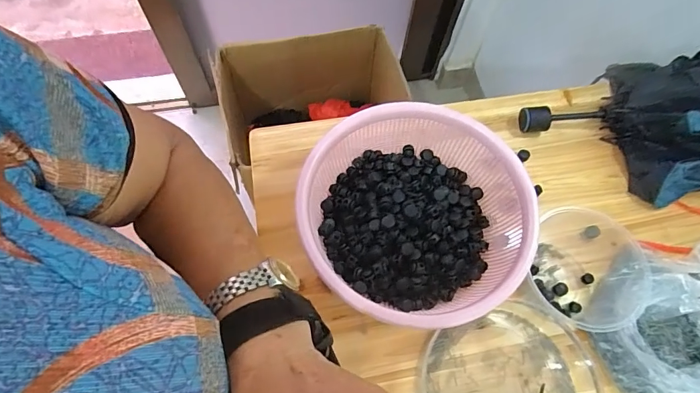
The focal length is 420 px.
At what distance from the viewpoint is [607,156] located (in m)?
0.653

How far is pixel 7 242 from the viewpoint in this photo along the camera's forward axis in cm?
15.1

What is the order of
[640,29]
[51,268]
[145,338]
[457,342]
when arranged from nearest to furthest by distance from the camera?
1. [51,268]
2. [145,338]
3. [457,342]
4. [640,29]

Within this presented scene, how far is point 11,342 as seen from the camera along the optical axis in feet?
0.462

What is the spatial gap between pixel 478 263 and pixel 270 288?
34.9 centimetres

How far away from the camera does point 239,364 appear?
0.228m

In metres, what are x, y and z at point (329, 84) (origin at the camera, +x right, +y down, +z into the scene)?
(-0.067, -0.377, 1.416)

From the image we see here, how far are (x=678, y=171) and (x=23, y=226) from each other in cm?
72.4

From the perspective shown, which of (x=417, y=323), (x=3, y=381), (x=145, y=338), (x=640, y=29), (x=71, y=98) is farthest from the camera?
(x=640, y=29)

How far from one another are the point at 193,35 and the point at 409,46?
33.06 inches

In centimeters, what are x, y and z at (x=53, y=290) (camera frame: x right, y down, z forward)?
(-11.0, 3.5, 15.8)

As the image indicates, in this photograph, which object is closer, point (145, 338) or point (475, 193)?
point (145, 338)

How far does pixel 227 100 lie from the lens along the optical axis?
140.0cm

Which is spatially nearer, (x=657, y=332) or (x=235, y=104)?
(x=657, y=332)

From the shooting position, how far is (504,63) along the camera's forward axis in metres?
1.509

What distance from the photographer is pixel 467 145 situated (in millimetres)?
652

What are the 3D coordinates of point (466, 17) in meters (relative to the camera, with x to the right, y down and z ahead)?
(0.399, -0.615, 1.447)

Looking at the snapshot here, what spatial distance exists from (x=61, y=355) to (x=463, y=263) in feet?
1.528

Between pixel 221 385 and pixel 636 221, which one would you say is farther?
pixel 636 221

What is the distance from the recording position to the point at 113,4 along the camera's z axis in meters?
1.856

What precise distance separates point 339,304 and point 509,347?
220mm

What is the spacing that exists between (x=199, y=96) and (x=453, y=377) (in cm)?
133.4

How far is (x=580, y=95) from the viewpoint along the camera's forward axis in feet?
2.301
